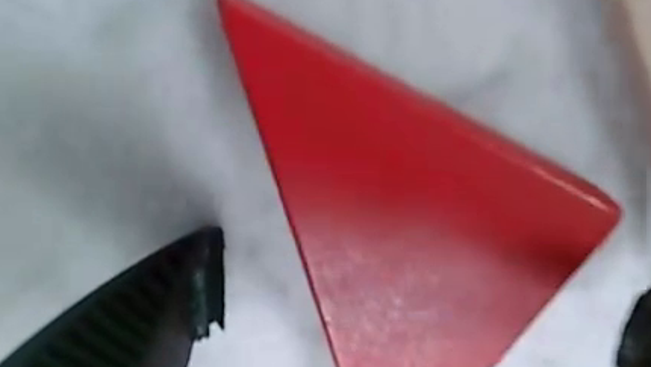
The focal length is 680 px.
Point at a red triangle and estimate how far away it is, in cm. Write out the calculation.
Pixel: (417, 220)
Endpoints: (295, 243), (547, 159)
Apparent size = √((547 − 295)² + (243 − 159)²) = 266 px
Actual size ≈ 4.4 cm
Distance from the camera = focal length × actual size / apparent size = 680 × 4.4 / 266 = 11.2 cm
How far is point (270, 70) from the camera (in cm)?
10.8
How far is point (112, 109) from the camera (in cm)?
11.4
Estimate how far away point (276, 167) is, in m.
0.115
